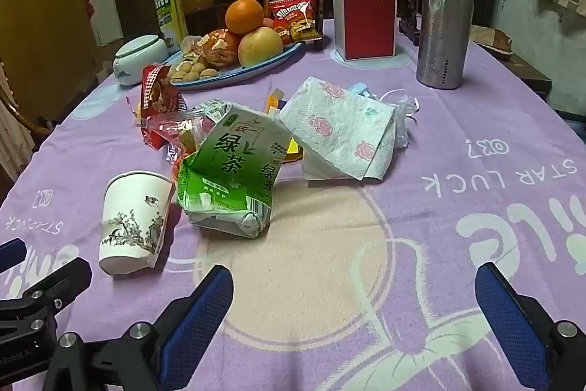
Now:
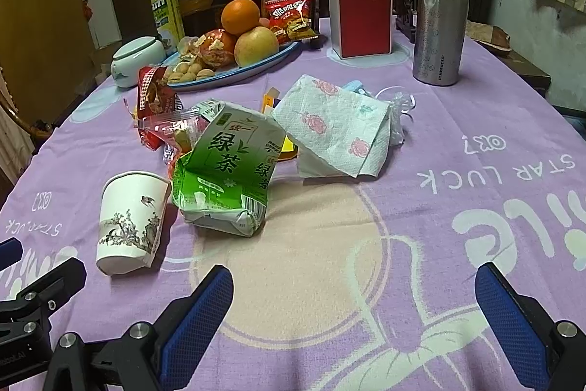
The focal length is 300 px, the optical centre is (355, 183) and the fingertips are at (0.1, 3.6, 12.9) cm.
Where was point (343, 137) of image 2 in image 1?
[349, 139]
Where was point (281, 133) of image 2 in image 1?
[287, 135]
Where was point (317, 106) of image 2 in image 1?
[323, 108]
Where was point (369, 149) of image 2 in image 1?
[374, 152]
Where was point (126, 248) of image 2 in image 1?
[130, 249]
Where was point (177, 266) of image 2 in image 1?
[181, 267]
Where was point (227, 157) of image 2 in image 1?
[233, 158]
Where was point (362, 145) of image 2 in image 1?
[367, 148]
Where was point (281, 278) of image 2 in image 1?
[286, 279]
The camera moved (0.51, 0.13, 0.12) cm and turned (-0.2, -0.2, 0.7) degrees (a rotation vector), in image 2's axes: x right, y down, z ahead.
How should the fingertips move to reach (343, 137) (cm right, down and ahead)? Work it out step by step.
Match in image 1: (349, 139)
Lens distortion: small
With the camera's turn undone = (349, 139) rotated by (0.2, 0.2, -0.7) degrees = (350, 138)
Shift in x = 350 - 343 = 7 px, too small to triangulate
Depth by eye ~ 25.6 cm
Right of the camera = (x - centre x) * depth / focal length = (343 - 355) * 25.6 / 300 = -1.0 cm
Down from the camera = (y - centre y) * depth / focal length = (137 - 183) * 25.6 / 300 = -3.9 cm
From the fingertips = (right, down, depth) - fingertips = (-1.0, -3.9, 25.6) - (0.1, 3.6, 12.9) = (-1.1, -7.5, 12.7) cm
Between the fingers? no
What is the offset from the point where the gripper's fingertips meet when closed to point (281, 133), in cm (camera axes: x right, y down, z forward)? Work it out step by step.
Match in image 1: (287, 135)
Lens distortion: small
With the camera's turn undone = (287, 135) rotated by (0.2, 0.2, -0.7) degrees = (287, 135)
Shift in x = 287 - 281 = 6 px, too small to triangulate
Depth by eye ~ 23.4 cm
Right of the camera ~ -6.0 cm
Down from the camera ~ -4.0 cm
From the fingertips = (right, down, depth) - fingertips = (-6.0, -4.0, 23.4) - (0.1, 3.6, 12.9) = (-6.1, -7.6, 10.5) cm
Between the fingers? no
